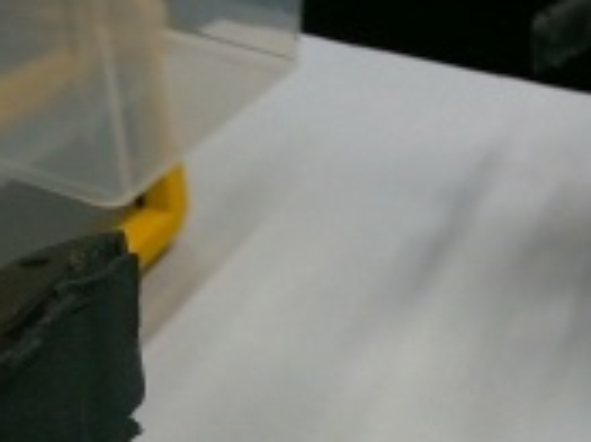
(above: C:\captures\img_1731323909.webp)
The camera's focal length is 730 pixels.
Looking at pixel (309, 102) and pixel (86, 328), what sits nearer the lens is pixel (86, 328).
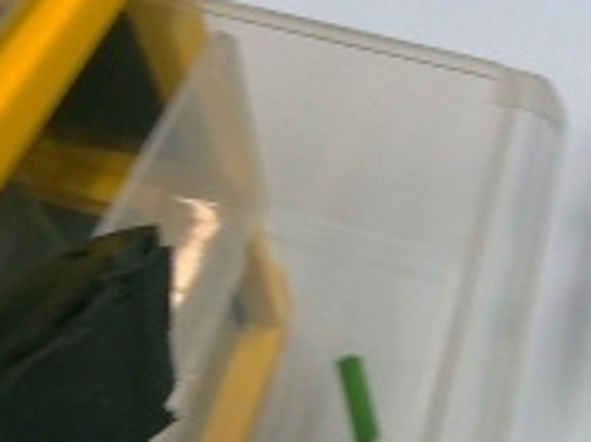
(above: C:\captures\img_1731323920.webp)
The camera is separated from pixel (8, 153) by 14.2 centimetres.
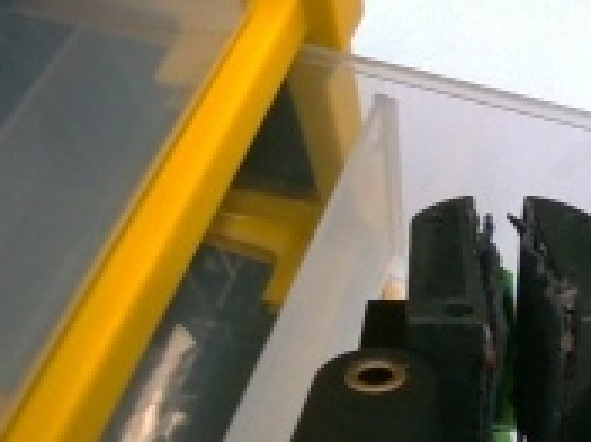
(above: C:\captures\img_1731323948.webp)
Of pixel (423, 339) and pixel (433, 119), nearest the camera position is pixel (423, 339).
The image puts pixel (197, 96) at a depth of 13.9 centimetres.
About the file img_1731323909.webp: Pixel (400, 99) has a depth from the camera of 53.4 centimetres.
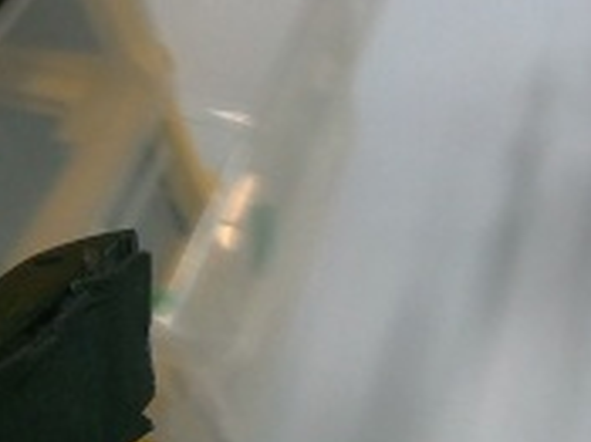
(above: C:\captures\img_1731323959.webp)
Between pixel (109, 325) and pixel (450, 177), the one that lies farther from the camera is pixel (450, 177).
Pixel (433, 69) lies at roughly 42.2 centimetres from the camera.
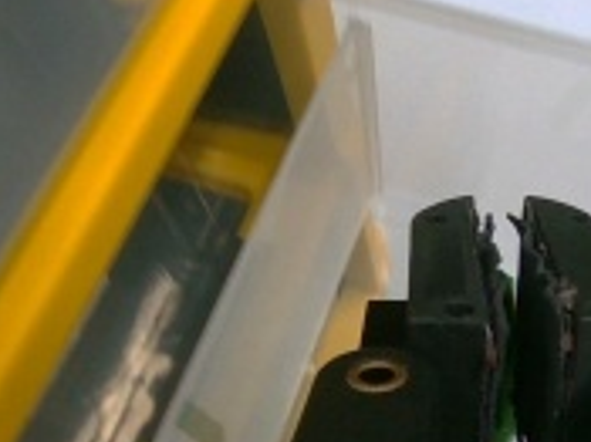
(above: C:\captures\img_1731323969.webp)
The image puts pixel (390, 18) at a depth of 15.1 centimetres.
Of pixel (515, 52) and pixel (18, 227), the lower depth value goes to pixel (18, 227).
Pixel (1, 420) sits 11.0 centimetres from the camera.
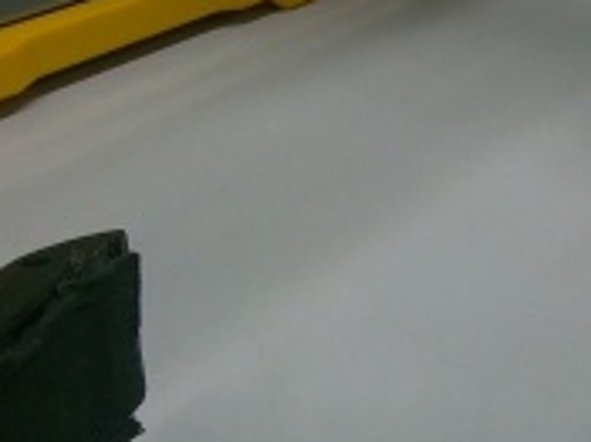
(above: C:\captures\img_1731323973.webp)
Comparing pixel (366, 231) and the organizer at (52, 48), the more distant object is the organizer at (52, 48).
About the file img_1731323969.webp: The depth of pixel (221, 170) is 22.9 centimetres.
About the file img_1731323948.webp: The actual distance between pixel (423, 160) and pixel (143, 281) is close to 7.9 centimetres.
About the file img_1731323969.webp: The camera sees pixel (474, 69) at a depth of 15.3 centimetres.
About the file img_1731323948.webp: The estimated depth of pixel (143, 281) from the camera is 12.4 centimetres.
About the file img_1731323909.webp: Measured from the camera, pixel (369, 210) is 41.8 centimetres away.
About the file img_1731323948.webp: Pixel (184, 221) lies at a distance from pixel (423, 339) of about 6.4 centimetres.
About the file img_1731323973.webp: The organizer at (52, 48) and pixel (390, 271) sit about 14.2 centimetres from each other.
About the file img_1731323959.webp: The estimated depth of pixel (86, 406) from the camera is 8.0 centimetres.
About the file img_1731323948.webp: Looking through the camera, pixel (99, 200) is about 12.1 centimetres away.
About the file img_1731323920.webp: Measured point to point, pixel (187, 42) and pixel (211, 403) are 11.7 centimetres apart.
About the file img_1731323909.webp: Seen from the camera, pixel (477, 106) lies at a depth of 52.8 centimetres.
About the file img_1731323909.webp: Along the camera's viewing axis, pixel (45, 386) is 7.5 centimetres out.
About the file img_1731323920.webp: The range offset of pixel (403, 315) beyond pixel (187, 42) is 5.9 centimetres.
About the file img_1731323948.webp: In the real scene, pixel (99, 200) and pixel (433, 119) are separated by 7.6 centimetres, point to point.
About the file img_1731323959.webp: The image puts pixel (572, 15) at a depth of 43.3 centimetres.
